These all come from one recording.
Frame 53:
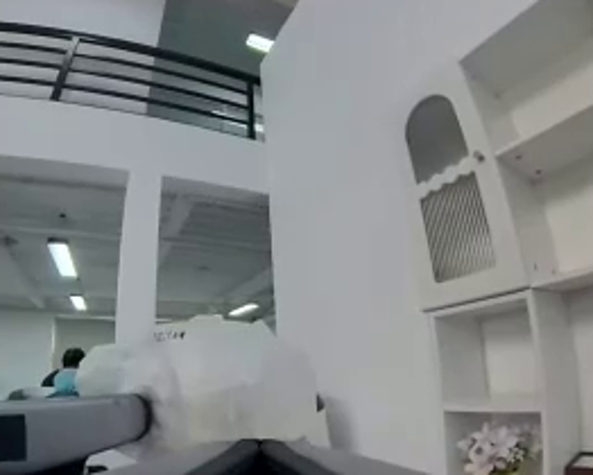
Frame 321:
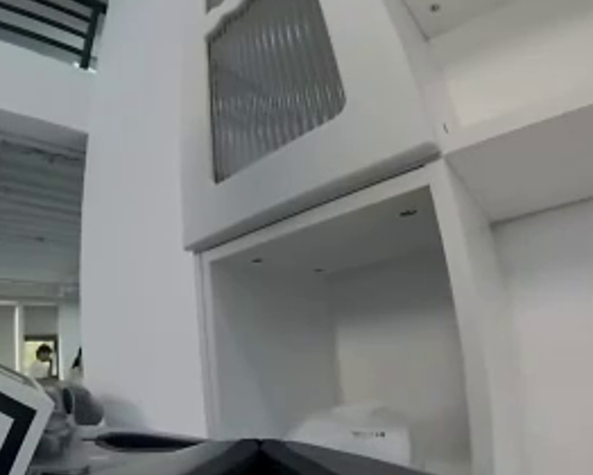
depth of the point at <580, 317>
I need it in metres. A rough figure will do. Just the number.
0.3
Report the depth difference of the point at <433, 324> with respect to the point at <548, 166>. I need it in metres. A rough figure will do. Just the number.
0.2
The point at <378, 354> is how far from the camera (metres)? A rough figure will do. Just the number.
0.5
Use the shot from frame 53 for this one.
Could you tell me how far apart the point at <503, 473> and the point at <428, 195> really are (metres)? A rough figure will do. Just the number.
0.7
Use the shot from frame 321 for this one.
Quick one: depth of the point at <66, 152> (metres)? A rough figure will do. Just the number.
1.8
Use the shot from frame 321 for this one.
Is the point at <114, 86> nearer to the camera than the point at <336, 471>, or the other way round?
point at <336, 471>
